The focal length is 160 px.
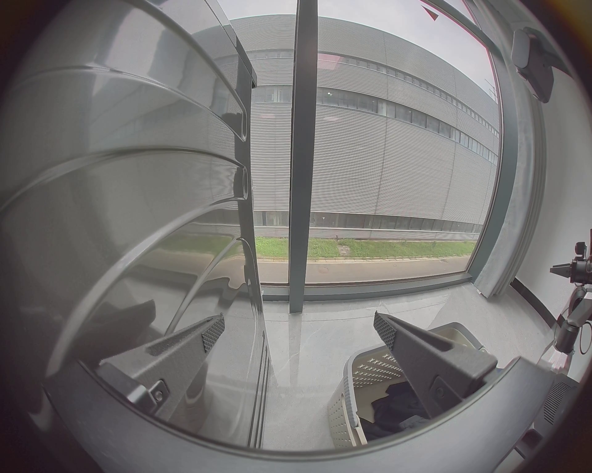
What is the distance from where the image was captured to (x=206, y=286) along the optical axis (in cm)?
12.2

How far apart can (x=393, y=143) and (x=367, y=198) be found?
28.0 centimetres

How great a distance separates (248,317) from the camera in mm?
242

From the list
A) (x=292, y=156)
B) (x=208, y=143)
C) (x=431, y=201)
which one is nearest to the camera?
(x=208, y=143)

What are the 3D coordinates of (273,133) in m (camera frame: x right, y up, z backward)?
(-0.081, 0.388, -0.537)

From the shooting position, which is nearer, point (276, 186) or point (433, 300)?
point (276, 186)

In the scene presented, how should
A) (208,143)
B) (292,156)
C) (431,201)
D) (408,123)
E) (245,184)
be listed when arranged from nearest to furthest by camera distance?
(208,143), (245,184), (292,156), (408,123), (431,201)

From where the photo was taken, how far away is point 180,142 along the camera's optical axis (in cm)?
7.9

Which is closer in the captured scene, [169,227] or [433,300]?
[169,227]

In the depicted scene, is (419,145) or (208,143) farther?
(419,145)

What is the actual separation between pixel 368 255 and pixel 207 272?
84.8 cm

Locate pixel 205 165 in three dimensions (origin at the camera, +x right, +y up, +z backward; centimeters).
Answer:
(-7.3, 5.8, -11.4)

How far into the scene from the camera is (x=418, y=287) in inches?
33.35

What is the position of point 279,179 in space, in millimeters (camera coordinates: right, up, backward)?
(-64, 225, -612)

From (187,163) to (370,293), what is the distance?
0.97 metres

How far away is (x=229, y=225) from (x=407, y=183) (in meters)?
0.83

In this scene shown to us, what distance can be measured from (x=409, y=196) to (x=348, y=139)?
418 mm

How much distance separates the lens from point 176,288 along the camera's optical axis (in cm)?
8.4

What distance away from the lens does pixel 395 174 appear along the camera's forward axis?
2.114 feet

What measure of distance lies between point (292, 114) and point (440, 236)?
107.0 centimetres

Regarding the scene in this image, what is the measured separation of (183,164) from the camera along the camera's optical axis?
0.09 m

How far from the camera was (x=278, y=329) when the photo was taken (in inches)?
26.17

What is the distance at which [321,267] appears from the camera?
0.84 m
